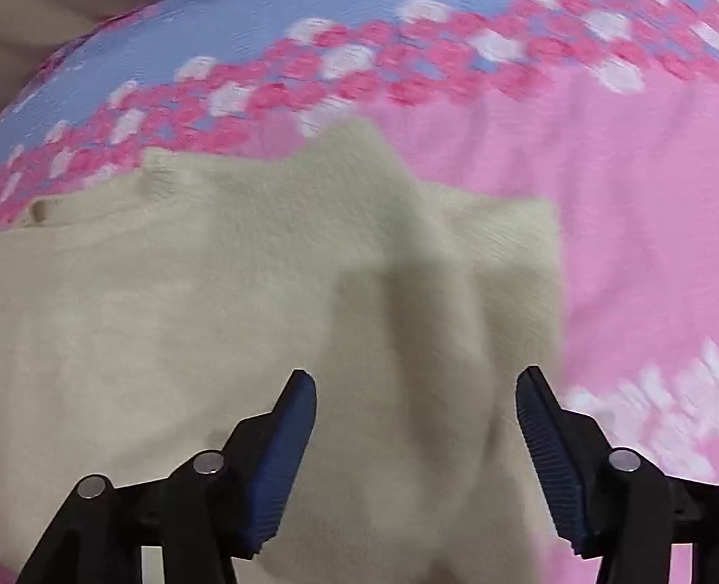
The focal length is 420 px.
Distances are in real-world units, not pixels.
* **Euclidean the point at 119,53–the point at 487,469:** 51 centimetres
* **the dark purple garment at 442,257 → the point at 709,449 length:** not in frame
